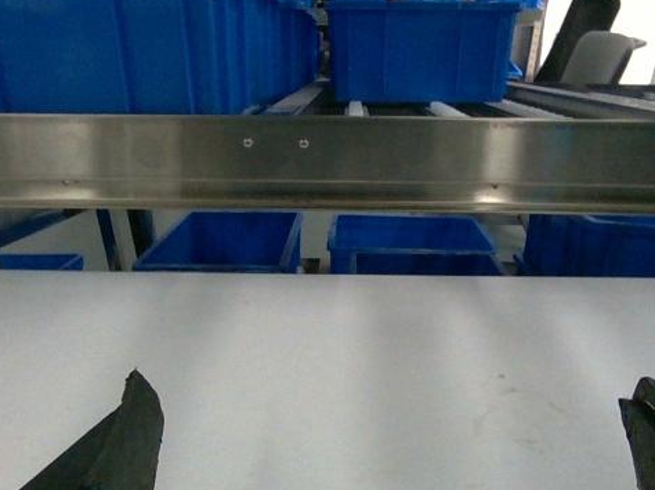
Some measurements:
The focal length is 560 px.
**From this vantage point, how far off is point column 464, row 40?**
38.8 in.

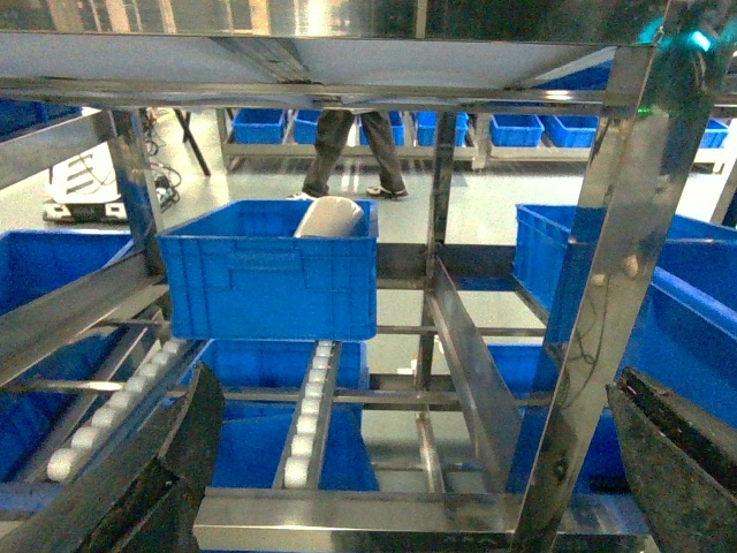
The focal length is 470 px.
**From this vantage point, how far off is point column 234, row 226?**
38.6 in.

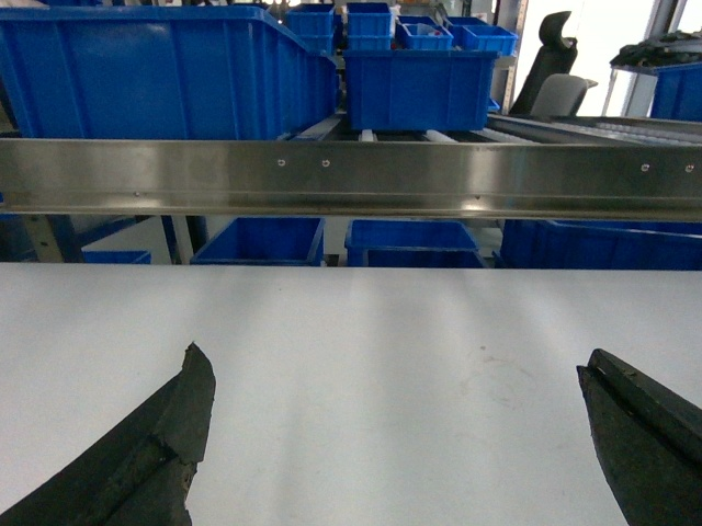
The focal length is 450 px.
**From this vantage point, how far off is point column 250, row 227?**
61.0 in.

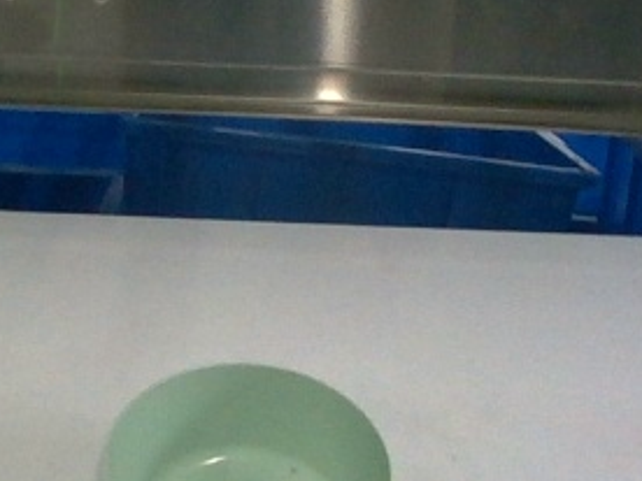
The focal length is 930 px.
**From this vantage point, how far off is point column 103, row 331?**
20.3 in.

